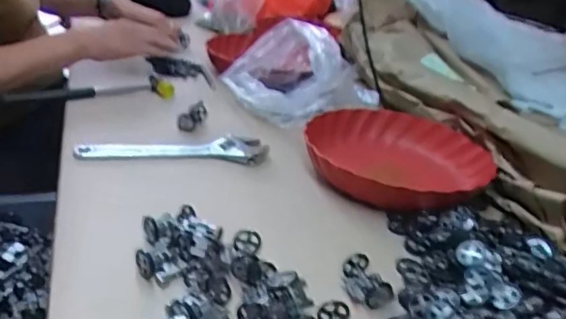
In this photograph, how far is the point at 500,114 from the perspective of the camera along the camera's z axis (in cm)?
67.3

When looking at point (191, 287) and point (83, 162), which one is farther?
point (83, 162)

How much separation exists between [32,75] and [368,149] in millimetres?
503

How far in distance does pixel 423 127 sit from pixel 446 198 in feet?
0.695

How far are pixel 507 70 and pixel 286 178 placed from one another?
0.533m

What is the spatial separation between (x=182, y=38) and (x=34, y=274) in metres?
0.580

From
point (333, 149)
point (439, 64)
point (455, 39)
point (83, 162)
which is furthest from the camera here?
point (455, 39)

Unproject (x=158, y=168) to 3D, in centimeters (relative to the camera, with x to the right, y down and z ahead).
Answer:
(-15.8, 1.1, 66.2)

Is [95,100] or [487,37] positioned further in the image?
[487,37]

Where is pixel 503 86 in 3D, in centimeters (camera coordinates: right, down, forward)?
(40.3, -13.3, 95.6)

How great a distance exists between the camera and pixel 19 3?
790mm

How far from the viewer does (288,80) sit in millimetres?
912

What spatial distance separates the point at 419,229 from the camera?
0.573 m

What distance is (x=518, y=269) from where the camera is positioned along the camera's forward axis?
1.604 feet

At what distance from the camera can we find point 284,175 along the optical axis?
66.4 cm

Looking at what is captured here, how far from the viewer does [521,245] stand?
0.519 m

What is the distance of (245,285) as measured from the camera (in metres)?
0.469

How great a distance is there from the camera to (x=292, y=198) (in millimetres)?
639

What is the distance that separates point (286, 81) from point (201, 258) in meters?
0.505

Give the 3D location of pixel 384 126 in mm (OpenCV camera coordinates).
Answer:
(152, -50, 780)

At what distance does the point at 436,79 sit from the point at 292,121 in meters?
0.255

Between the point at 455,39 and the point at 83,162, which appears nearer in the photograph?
the point at 83,162

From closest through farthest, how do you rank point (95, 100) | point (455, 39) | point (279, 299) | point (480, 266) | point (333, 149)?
point (279, 299) < point (480, 266) < point (333, 149) < point (95, 100) < point (455, 39)
